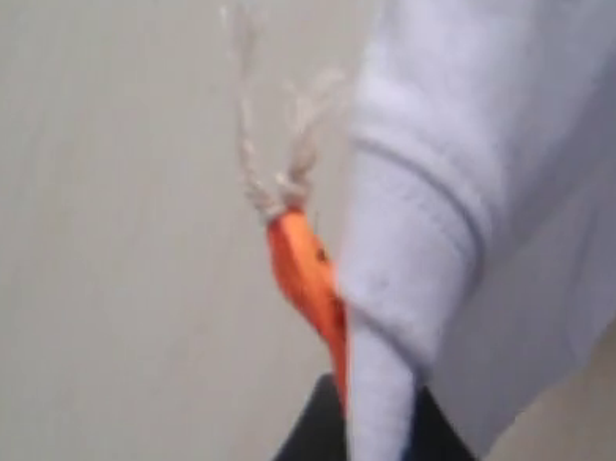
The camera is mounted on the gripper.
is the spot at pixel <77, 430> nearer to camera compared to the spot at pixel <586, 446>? no
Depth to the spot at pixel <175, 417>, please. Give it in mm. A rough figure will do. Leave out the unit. 501
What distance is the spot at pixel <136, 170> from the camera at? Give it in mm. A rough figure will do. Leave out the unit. 528
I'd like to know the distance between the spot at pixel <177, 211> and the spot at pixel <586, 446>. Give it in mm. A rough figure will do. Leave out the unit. 285
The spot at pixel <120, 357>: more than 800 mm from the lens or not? no
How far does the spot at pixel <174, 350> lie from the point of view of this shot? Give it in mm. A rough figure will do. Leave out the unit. 505
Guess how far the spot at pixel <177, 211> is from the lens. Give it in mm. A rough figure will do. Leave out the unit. 510
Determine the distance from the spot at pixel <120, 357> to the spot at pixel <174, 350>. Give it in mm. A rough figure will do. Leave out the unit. 45
